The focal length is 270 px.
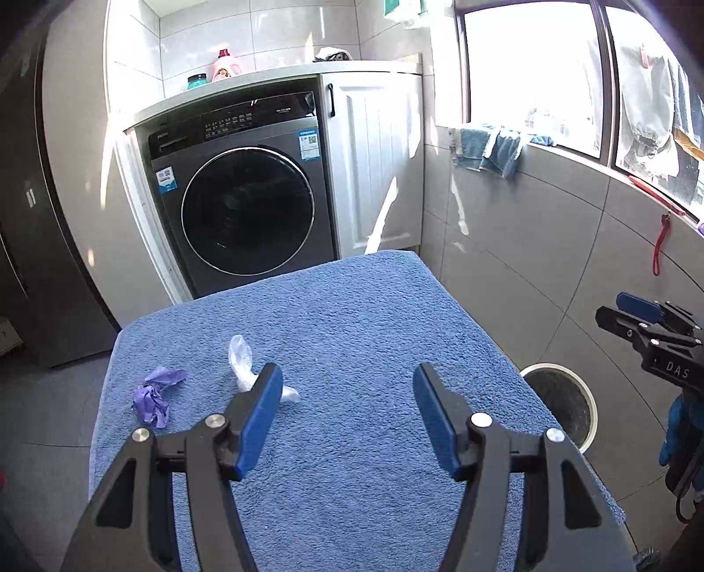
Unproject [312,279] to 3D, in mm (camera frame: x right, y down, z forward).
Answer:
(-61, -30, 455)

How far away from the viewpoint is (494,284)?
2.726ft

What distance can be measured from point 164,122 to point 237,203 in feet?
1.365

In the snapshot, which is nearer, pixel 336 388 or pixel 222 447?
pixel 222 447

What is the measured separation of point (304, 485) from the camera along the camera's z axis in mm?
206

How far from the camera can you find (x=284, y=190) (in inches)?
33.56

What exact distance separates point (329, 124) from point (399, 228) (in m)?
0.546

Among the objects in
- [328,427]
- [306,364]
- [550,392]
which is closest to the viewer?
[328,427]

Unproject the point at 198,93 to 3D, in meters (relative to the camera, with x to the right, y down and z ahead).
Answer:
(-0.481, -0.655, 0.581)

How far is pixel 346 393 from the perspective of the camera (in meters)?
0.286

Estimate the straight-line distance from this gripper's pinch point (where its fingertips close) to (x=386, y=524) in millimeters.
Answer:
170

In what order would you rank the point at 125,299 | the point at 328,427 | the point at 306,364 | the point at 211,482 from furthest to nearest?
1. the point at 125,299
2. the point at 306,364
3. the point at 328,427
4. the point at 211,482

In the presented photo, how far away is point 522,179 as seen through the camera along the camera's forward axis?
0.574m

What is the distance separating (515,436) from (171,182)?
1.001 m

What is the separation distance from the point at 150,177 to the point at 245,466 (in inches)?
39.72

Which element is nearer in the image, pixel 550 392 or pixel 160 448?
pixel 160 448

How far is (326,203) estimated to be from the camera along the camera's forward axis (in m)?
0.950

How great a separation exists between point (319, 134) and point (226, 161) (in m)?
0.322

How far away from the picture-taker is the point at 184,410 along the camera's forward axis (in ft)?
0.889

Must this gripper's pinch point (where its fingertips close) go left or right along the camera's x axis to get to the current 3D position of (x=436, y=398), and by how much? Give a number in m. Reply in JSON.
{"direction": "right", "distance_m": 0.031}

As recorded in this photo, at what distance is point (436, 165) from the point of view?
0.935 m

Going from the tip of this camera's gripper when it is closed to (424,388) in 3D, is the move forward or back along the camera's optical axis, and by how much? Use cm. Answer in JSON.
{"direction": "back", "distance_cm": 3.2}

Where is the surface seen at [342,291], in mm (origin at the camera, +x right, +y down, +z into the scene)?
(-10, -9, 425)

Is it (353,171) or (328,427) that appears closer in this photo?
(328,427)

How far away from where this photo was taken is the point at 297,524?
0.174m

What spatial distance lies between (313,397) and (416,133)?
102.9cm

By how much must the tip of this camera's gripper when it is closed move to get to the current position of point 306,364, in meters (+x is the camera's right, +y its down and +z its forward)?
(-0.051, 0.048, 0.193)
